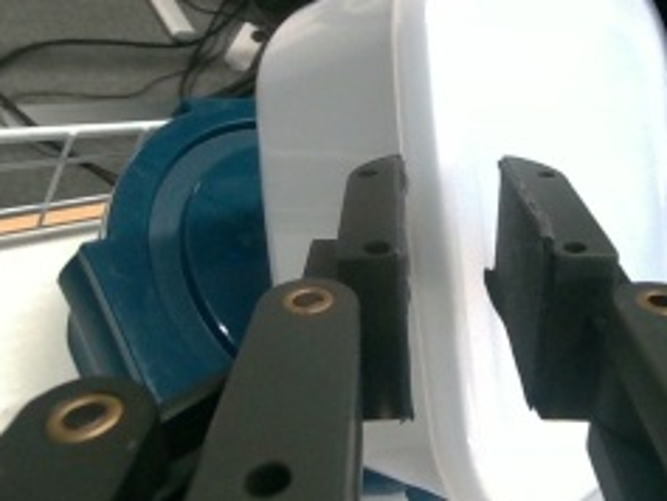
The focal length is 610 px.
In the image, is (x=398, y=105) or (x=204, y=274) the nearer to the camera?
(x=398, y=105)

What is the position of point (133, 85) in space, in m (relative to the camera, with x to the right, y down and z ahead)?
(-0.490, -0.411, 1.575)

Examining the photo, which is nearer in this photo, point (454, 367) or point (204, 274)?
point (454, 367)

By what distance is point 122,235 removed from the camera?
0.573 ft

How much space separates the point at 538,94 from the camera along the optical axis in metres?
0.14

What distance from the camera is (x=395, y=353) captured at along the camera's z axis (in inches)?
3.27

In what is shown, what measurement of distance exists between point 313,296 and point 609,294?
0.04 metres

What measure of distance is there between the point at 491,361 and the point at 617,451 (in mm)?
49

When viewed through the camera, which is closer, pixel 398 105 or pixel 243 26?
pixel 398 105

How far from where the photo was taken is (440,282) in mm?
109

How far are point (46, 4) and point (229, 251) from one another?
65.73 inches

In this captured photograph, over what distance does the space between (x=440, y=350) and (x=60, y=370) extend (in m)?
0.15

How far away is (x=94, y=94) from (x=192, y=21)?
490mm

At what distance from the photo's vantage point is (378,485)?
172mm

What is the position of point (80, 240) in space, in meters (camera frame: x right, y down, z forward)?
(-0.096, -0.004, 0.248)

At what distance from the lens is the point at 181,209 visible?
0.623 ft

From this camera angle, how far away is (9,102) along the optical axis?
135.7 centimetres

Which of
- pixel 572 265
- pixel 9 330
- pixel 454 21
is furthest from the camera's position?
pixel 9 330

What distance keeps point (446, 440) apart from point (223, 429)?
70 millimetres

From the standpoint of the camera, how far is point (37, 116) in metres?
1.37

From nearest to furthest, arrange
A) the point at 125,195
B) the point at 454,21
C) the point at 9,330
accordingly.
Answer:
the point at 454,21, the point at 125,195, the point at 9,330

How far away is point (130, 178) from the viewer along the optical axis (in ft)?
0.61

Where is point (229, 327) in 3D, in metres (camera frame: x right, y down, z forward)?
(-0.028, 0.021, 0.174)
